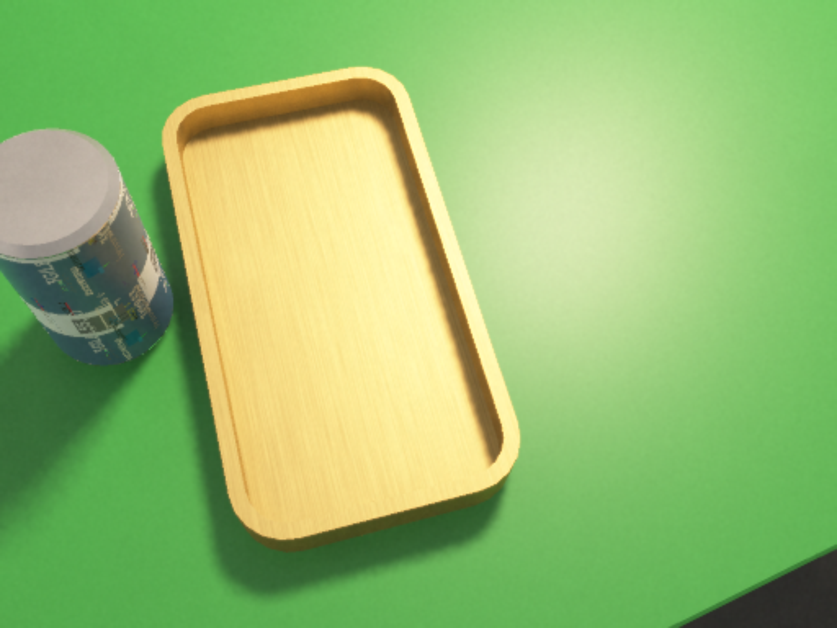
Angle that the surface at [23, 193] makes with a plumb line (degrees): 90 degrees
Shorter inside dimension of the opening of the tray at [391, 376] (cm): 12.6 centimetres
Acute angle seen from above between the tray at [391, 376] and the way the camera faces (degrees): 19 degrees
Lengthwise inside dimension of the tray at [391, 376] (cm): 24.6 centimetres
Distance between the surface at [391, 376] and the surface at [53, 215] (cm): 18.4 centimetres
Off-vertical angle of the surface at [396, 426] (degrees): 90 degrees
